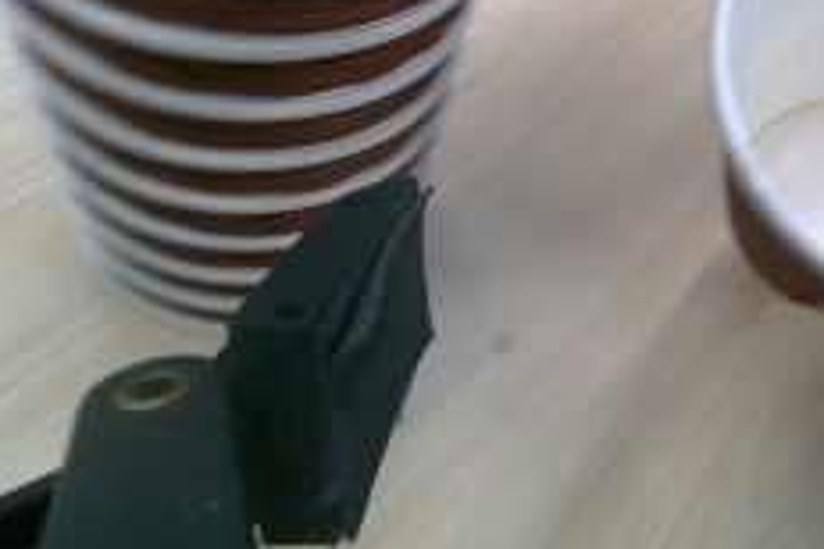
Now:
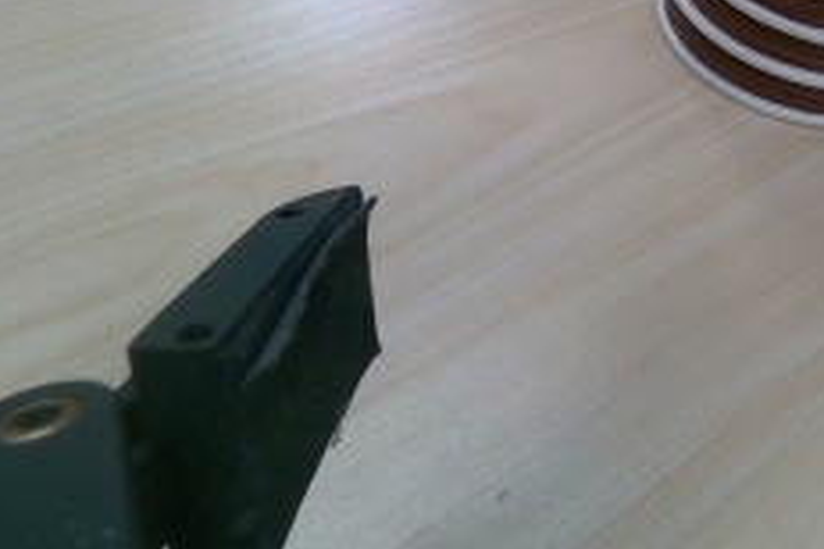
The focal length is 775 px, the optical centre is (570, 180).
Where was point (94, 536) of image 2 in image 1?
on the gripper
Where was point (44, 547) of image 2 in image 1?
on the gripper
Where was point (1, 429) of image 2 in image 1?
on the gripper
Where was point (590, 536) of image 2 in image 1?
out of view
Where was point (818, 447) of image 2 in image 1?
out of view
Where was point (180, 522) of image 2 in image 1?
on the gripper
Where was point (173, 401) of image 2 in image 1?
on the gripper
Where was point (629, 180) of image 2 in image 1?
out of view
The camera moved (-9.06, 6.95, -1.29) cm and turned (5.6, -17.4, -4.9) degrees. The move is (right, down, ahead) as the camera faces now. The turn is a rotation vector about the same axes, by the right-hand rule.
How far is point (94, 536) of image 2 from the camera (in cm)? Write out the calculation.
In image 1: it moves with the camera, so can't triangulate
Depth by eye ≈ 4.9 cm
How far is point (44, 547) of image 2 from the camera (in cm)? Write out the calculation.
In image 1: it moves with the camera, so can't triangulate
Depth by eye ≈ 4.8 cm
